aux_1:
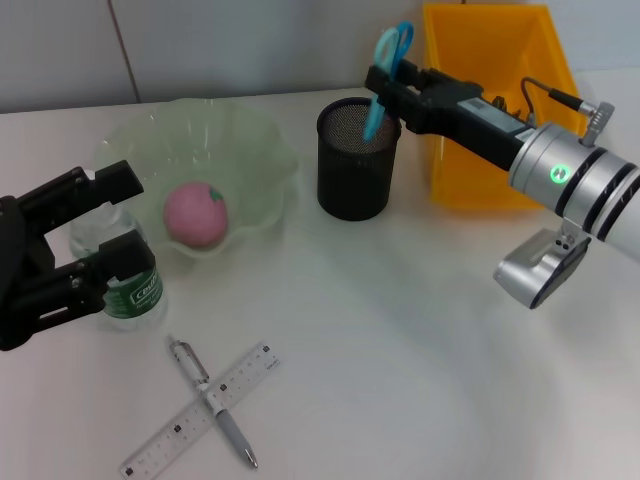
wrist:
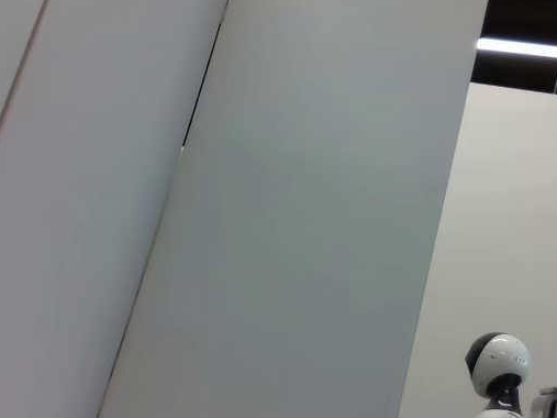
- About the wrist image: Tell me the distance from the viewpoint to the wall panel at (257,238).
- 37.5 inches
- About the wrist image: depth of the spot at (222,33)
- 42.0 inches
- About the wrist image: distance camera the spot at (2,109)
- 24.2 inches
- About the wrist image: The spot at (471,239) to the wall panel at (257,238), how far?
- 85.6 inches
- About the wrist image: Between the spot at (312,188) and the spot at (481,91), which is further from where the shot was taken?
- the spot at (481,91)
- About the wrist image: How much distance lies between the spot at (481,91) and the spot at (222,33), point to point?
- 92.3 inches
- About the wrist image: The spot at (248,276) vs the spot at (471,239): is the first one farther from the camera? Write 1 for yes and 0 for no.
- 0
